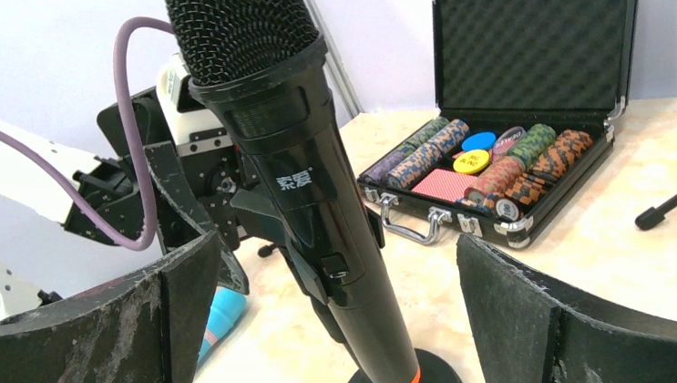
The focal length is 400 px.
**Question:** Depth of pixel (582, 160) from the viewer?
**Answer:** About 428 millimeters.

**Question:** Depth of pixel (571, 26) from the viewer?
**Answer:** About 485 millimeters.

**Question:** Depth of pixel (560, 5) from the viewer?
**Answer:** About 489 millimeters.

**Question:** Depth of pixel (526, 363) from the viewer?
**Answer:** About 92 millimeters.

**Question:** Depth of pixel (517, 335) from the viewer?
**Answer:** About 97 millimeters.

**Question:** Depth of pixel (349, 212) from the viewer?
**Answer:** About 169 millimeters.

